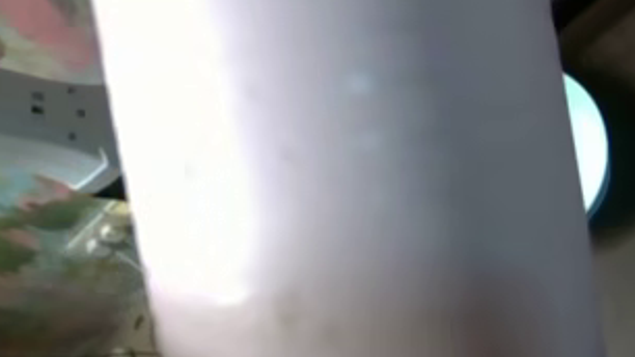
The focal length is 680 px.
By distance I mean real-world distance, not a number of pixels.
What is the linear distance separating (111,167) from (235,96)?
40.6cm

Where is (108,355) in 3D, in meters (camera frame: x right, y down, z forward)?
(-0.620, 0.524, 2.031)

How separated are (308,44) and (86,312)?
6.318 feet

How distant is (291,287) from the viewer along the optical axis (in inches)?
2.91

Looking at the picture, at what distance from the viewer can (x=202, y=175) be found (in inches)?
3.10

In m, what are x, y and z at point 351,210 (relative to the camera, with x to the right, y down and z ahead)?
(0.004, 0.003, 0.074)

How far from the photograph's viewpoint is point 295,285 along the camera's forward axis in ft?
0.242

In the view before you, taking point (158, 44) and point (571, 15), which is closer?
point (158, 44)

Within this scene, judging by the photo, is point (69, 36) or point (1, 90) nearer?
point (1, 90)

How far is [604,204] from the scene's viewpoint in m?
0.418

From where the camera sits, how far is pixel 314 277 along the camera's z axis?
7.4 cm

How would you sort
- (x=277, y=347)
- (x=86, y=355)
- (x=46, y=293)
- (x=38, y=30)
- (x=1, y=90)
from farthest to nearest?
1. (x=86, y=355)
2. (x=46, y=293)
3. (x=38, y=30)
4. (x=1, y=90)
5. (x=277, y=347)

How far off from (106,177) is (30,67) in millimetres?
738

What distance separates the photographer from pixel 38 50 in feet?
3.540

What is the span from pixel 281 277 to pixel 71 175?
413 millimetres

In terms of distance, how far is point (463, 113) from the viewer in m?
0.078

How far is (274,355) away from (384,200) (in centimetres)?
2.1

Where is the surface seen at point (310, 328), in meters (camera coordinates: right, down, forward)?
(-0.001, 0.016, 0.073)

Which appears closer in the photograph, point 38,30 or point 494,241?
point 494,241

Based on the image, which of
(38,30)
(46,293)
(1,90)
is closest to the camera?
(1,90)

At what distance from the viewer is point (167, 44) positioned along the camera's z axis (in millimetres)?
81

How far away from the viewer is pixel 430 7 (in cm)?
7.9

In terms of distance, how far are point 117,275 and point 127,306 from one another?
0.557ft
